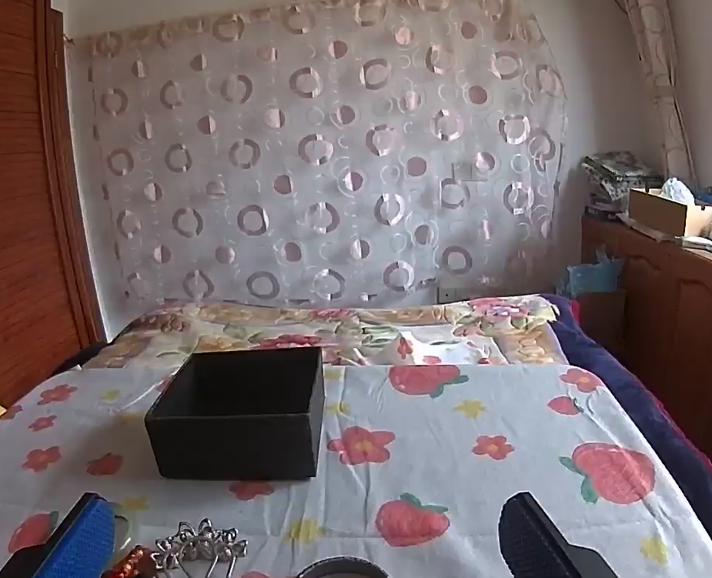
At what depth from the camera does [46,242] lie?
3.874 feet

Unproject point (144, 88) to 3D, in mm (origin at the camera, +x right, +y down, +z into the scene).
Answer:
(-994, -1026, 2027)

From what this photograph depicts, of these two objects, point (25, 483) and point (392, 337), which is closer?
point (25, 483)

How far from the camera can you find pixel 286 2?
194.1 centimetres

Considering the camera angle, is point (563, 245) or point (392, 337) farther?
point (563, 245)

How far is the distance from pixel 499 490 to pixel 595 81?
7.690 feet

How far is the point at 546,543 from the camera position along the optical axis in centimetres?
7.7

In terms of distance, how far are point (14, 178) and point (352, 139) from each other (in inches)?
57.16

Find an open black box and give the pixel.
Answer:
(237, 414)

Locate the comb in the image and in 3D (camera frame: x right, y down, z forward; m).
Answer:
[198, 560], at (-0.097, 0.169, 0.251)

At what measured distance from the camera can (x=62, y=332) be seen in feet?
4.038

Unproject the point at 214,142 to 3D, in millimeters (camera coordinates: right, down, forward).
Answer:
(-647, -710, 2109)

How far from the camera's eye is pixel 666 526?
0.815 feet

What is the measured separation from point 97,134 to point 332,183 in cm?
122.3

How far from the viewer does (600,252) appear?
77.63 inches

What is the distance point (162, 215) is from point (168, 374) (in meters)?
1.872

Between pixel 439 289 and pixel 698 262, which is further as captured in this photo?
pixel 439 289

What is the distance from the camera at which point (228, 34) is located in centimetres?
197.5

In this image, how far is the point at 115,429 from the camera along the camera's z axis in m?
0.409
